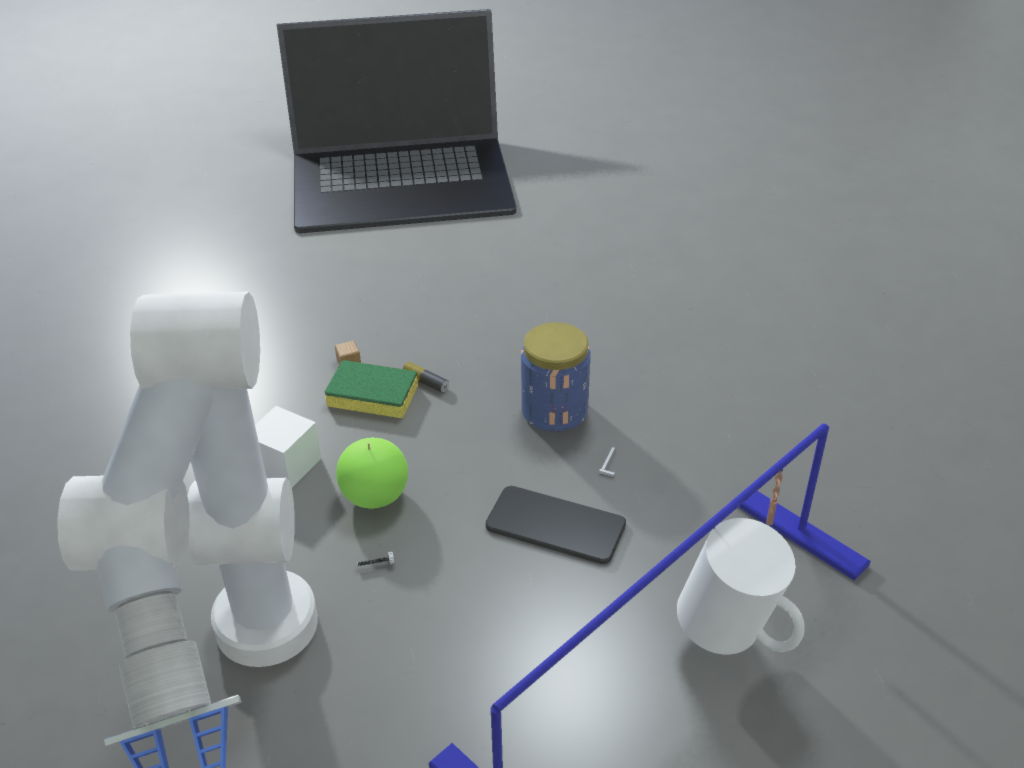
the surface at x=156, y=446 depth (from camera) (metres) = 0.94
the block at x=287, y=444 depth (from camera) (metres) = 1.33
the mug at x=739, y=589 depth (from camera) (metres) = 1.05
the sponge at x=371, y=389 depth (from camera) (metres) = 1.45
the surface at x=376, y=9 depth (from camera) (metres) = 2.43
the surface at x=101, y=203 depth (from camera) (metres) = 1.85
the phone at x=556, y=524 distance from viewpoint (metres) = 1.30
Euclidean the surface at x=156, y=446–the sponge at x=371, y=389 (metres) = 0.53
